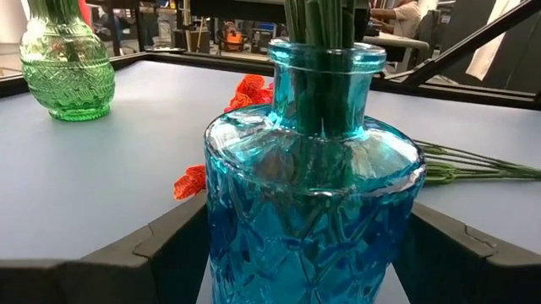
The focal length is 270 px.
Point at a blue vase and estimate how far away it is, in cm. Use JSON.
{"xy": [316, 172], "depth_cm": 6.6}
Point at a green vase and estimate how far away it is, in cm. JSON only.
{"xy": [68, 73], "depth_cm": 25.1}
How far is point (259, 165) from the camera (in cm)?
6.8
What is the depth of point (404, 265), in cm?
8.8
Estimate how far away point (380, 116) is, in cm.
36.4
